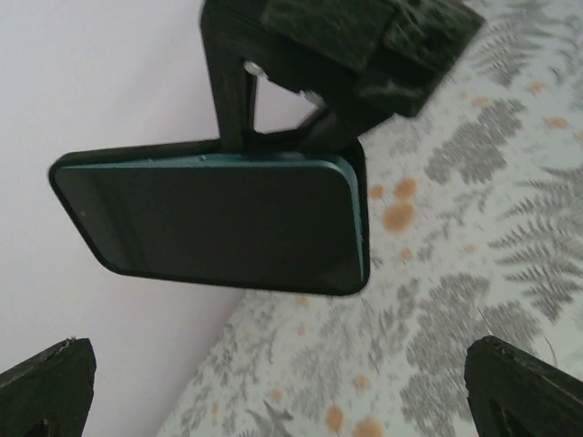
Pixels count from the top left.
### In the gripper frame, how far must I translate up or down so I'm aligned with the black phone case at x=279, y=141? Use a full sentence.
The up/down offset of the black phone case at x=279, y=141 from the tool axis, in gripper coordinates, is 1.3 in up.

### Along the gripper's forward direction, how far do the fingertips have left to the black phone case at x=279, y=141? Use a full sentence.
The axial distance from the jaws to the black phone case at x=279, y=141 is 3.1 in.

